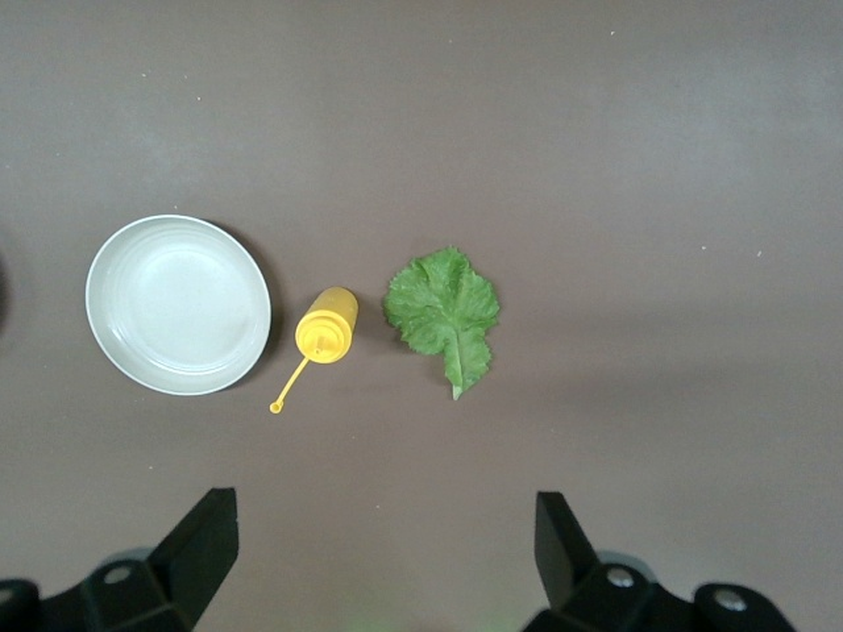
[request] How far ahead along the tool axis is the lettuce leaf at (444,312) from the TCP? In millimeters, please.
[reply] About 389 mm
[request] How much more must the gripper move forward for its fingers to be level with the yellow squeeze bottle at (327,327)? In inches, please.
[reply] About 10.7 in
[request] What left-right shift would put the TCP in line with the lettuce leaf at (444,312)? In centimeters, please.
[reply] Right: 3.5 cm
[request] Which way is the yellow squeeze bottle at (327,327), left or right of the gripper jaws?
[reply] Left
